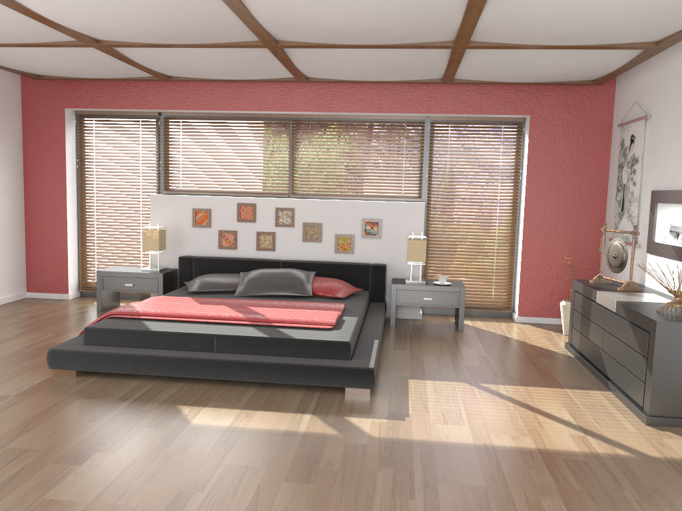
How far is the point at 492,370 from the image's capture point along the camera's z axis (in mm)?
4368

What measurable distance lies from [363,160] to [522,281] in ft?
6.85

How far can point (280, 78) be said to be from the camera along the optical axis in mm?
5816

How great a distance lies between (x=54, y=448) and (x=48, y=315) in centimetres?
327

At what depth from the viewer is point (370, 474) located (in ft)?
8.86

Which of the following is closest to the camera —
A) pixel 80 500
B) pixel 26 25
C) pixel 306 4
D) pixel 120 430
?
pixel 80 500

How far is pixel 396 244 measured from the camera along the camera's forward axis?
6.06 metres

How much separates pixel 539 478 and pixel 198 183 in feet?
16.0

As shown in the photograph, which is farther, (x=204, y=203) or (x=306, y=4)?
(x=204, y=203)

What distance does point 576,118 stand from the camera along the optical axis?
5.85 meters

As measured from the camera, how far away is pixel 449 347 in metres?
5.00

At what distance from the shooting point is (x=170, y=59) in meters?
4.91

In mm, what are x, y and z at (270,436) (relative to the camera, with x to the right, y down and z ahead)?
(-368, 947, 3093)

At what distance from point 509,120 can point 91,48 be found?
13.0 ft

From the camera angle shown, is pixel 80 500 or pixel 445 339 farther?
pixel 445 339

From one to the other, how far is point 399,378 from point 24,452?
2.32 metres

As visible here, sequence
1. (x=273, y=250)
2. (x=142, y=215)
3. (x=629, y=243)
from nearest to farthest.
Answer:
(x=629, y=243), (x=273, y=250), (x=142, y=215)

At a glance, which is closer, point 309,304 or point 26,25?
point 26,25

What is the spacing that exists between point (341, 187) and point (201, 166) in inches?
62.0

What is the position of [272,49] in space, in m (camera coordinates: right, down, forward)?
(-0.53, -1.59, 4.55)

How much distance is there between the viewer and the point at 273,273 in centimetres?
550

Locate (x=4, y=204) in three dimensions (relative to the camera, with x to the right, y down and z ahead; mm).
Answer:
(-3548, -538, 6236)

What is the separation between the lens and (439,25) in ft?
12.3
